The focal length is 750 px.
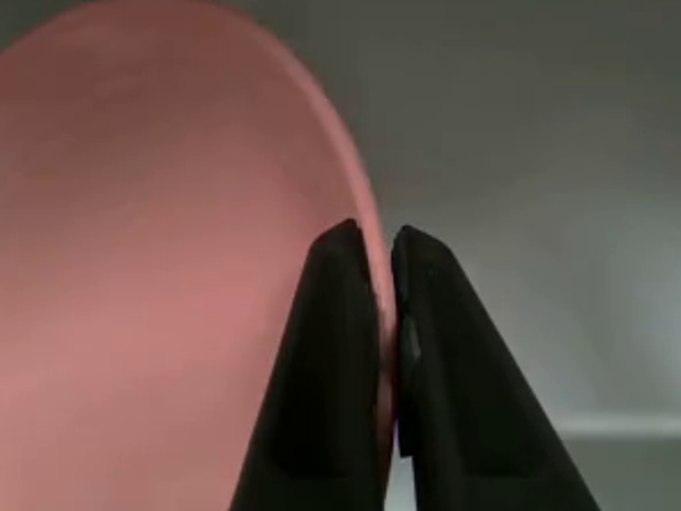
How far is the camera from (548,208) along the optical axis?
0.249m

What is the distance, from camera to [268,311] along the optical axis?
0.476 ft

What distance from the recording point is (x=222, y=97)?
15.2cm

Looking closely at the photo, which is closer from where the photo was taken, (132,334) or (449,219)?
(132,334)

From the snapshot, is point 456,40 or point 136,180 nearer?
point 136,180

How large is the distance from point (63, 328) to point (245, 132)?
2.59 inches

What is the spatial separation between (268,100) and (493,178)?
0.133 meters

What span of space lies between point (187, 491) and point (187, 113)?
0.254 feet

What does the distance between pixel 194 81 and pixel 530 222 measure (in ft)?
0.436

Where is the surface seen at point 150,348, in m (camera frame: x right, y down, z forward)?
(-0.041, 0.020, 0.161)

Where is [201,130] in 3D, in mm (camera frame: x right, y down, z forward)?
(-29, -26, 156)

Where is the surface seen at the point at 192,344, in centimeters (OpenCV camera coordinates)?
(-3.1, 1.8, 15.6)

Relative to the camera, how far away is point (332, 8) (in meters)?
0.315

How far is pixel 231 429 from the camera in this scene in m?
0.147

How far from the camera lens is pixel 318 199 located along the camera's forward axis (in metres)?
0.139

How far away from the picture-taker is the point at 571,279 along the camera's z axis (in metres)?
0.235

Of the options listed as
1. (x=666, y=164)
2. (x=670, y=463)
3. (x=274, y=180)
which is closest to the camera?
(x=274, y=180)

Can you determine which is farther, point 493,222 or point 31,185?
point 493,222

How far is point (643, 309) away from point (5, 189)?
0.180m

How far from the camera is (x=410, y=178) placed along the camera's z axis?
0.875 ft

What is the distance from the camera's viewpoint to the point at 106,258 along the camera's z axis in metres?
0.170

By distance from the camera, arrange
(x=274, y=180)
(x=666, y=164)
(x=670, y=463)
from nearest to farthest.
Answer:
(x=274, y=180), (x=666, y=164), (x=670, y=463)
